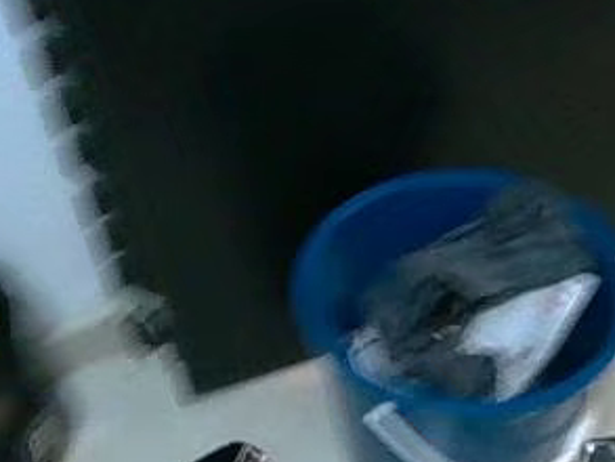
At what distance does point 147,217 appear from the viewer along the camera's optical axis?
0.81 metres

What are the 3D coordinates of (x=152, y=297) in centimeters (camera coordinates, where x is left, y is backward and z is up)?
(15.6, -88.4, -6.9)

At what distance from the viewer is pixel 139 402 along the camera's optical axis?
1016 millimetres

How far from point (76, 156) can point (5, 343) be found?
228 mm

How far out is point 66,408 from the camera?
40.05 inches

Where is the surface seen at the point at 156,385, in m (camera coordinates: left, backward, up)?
(0.179, -1.030, -0.186)

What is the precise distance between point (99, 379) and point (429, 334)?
0.45 m

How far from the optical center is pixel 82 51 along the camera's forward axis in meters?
0.68

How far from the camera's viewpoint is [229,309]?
0.93 meters

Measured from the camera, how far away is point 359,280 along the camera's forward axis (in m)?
0.88

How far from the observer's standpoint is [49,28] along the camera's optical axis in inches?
27.98

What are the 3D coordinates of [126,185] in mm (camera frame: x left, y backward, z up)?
(158, -783, 38)

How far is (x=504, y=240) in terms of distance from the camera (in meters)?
0.81

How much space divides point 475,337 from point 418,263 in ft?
0.31

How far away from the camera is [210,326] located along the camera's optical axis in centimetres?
93.4
